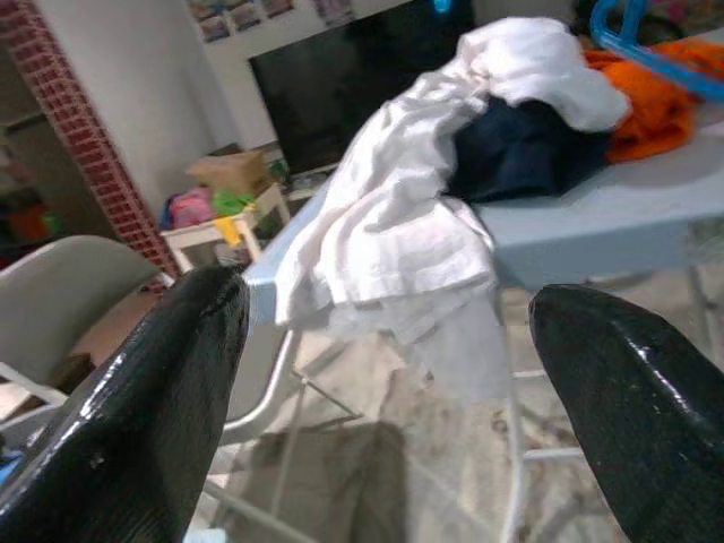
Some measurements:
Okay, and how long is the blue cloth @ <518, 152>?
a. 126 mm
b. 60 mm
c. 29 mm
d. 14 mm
a. 126 mm
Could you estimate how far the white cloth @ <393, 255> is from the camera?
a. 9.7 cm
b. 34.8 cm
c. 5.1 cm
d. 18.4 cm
b. 34.8 cm
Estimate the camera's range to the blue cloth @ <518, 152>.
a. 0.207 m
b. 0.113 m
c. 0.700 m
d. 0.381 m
d. 0.381 m
